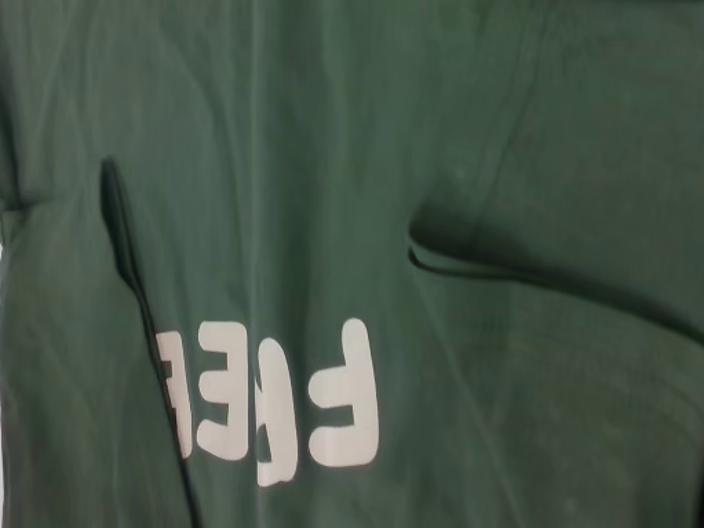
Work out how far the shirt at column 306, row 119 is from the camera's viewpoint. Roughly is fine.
About 29 centimetres
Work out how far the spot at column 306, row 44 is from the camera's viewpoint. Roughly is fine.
About 30 centimetres
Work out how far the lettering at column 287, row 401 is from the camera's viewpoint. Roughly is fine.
About 29 centimetres
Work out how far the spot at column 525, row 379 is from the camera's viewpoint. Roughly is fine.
About 23 centimetres
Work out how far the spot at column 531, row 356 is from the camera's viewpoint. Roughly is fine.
About 22 centimetres
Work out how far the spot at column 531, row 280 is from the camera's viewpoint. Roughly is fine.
About 22 centimetres
